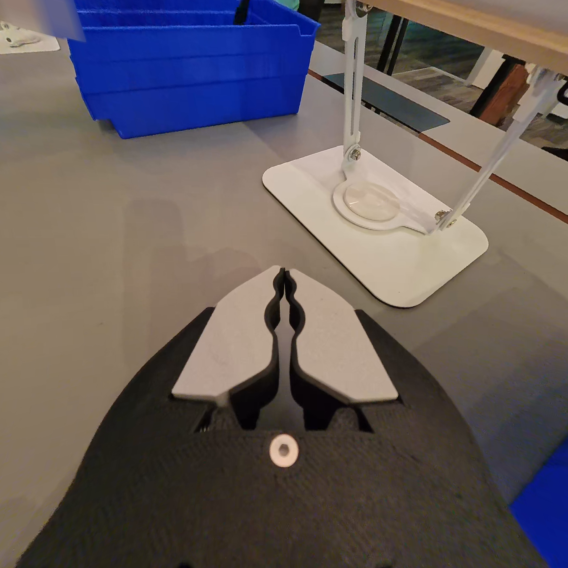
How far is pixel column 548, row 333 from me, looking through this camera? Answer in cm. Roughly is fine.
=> 20
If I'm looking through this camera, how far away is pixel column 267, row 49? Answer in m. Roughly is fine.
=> 0.30
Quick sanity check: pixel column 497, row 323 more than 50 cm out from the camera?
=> no
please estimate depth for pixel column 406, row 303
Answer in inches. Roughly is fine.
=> 8
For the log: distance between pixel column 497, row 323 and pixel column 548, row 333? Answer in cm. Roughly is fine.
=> 4
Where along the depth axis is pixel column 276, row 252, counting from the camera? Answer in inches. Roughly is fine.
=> 9
